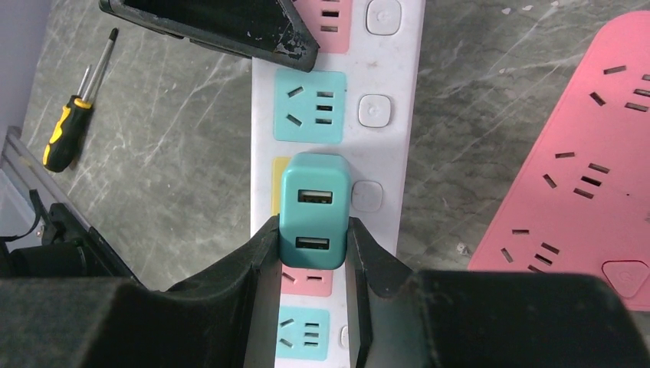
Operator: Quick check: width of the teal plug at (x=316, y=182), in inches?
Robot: ~1.0 inches.
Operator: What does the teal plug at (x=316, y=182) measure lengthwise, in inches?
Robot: ~1.9 inches.
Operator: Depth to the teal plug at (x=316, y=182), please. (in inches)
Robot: ~5.1 inches.
